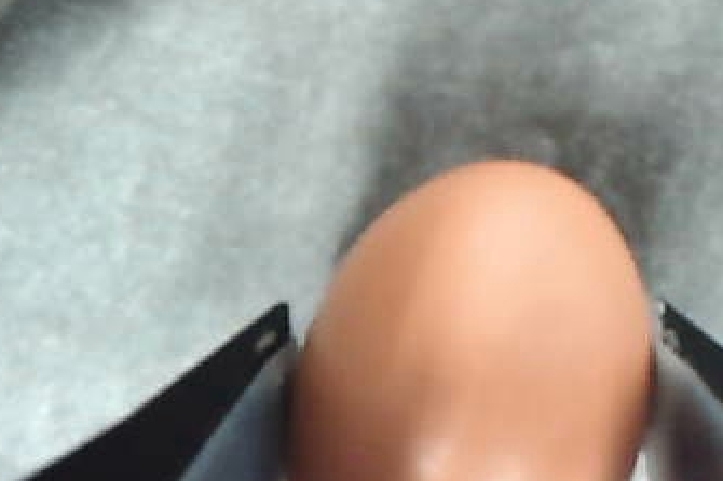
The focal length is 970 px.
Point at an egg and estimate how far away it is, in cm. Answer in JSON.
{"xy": [473, 380], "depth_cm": 10.0}
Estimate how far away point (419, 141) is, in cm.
14.2
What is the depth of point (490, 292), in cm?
10.5
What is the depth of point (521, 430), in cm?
9.9
